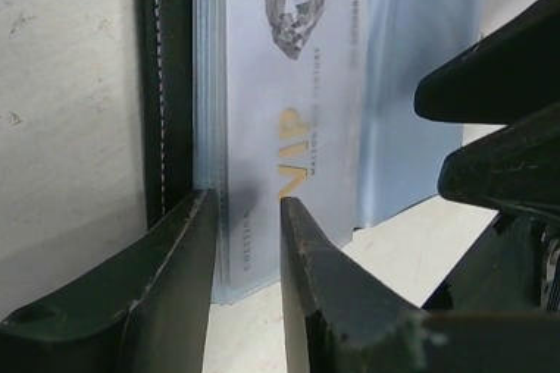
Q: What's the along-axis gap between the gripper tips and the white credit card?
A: Approx. 42 millimeters.
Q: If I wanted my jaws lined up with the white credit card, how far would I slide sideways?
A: Right by 13 millimeters.
